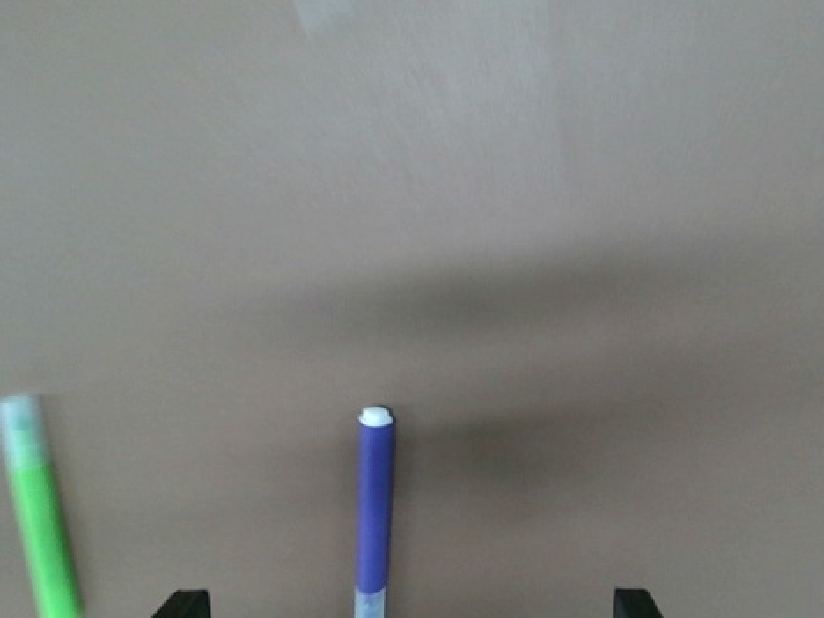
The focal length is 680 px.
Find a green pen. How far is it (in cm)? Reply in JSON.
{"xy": [18, 414], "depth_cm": 33.1}
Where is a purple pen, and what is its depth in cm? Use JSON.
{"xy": [377, 426], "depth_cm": 31.9}
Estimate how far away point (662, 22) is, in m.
0.273
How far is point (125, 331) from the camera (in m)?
0.320
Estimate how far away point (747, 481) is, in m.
0.323
